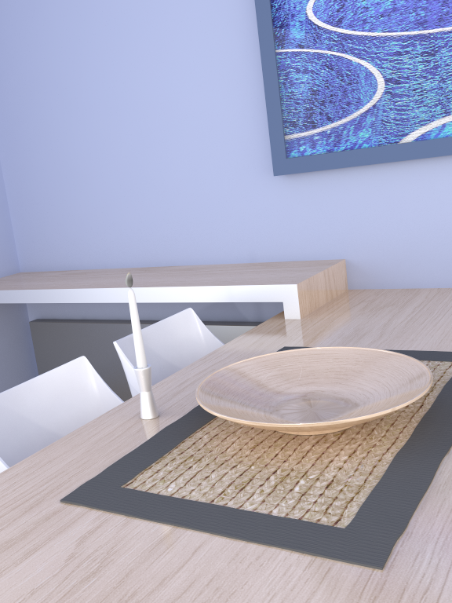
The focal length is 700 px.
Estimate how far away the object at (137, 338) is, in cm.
161.4
